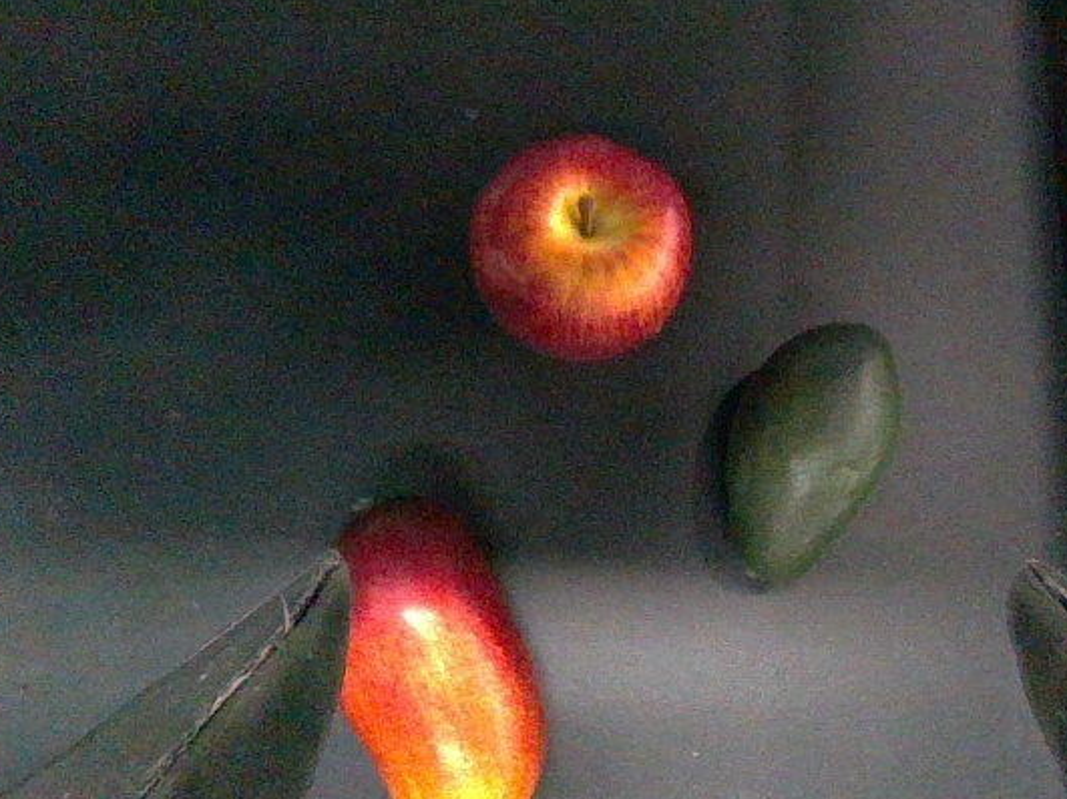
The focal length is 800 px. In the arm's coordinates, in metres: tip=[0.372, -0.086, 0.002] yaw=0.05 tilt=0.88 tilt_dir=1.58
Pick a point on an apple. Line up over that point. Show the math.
Apple: at (579, 247)
Going straight down, the gripper lands at: (600, 664)
Offset right in the picture ~ -0.013 m
Offset up in the picture ~ 0.135 m
Picture right, in the arm's axes = (cos(yaw), sin(yaw)) = (cos(0.05), sin(0.05)) = (0.999, 0.050)
Picture up, in the arm's axes = (-sin(yaw), cos(yaw)) = (-0.050, 0.999)
Move = offset right * picture right + offset up * picture up = -0.013 * (0.999, 0.050) + 0.135 * (-0.050, 0.999) = (-0.020, 0.134) m
Goal = tip + move = (0.372, -0.086) + (-0.020, 0.134) = (0.352, 0.048) m
Length of the move = sqrt((-0.020)**2 + 0.134**2) = 0.135 m
Already lined up (within 0.02 m)? 0.135 >= 0.02, so no
